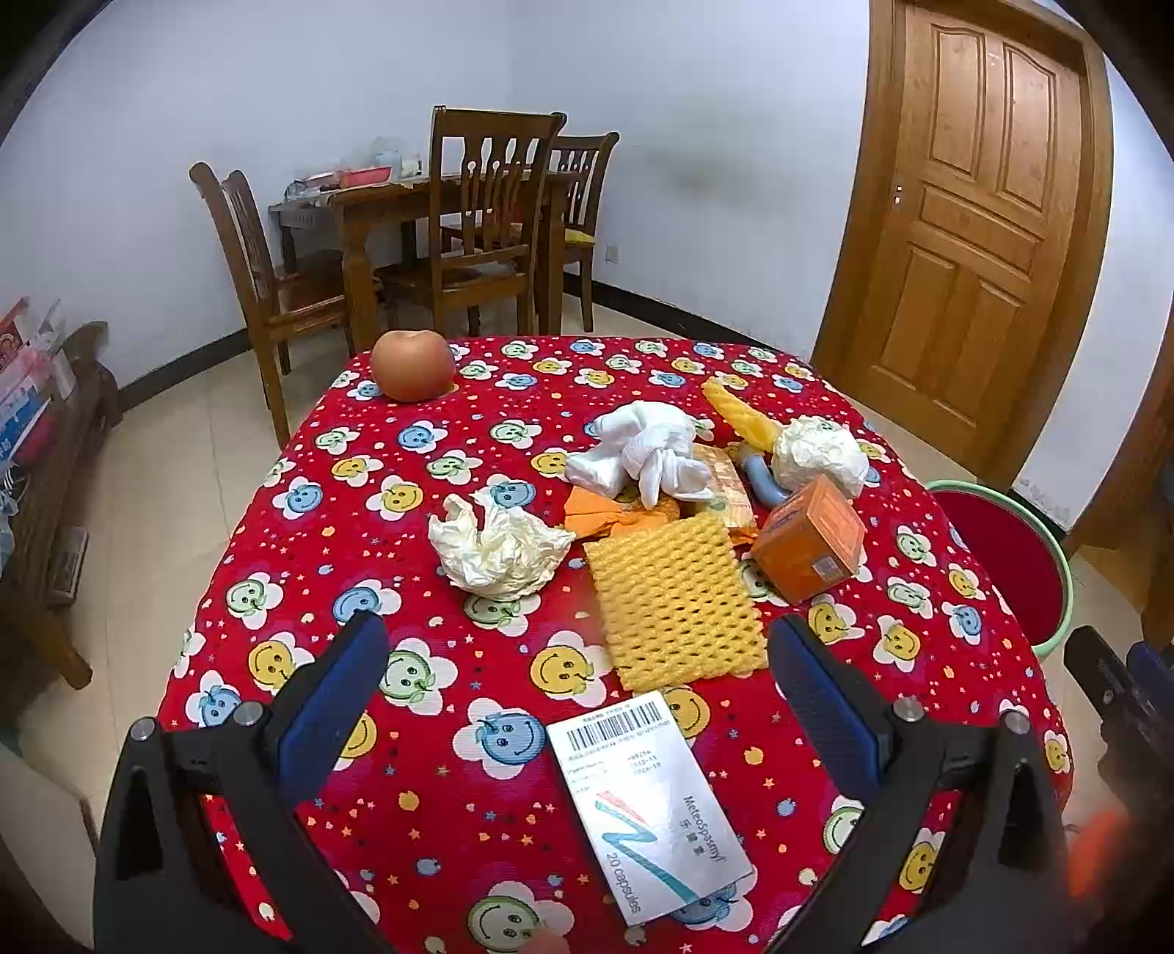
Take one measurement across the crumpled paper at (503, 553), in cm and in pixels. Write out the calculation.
Actual size ≈ 6.1 cm
Edges: (445, 517), (549, 581)
Apparent size = sqrt((549 - 445)^2 + (581 - 517)^2) = 122 px
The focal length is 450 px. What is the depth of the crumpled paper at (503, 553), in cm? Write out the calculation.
Distance = focal length * actual size / apparent size = 450 * 6.1 / 122 = 22.5 cm
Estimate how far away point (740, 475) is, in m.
0.32
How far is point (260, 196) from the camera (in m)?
1.38
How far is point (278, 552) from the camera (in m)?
0.23
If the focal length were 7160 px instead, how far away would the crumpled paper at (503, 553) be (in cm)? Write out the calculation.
Distance = focal length * actual size / apparent size = 7160 * 6.1 / 122 = 358.0 cm
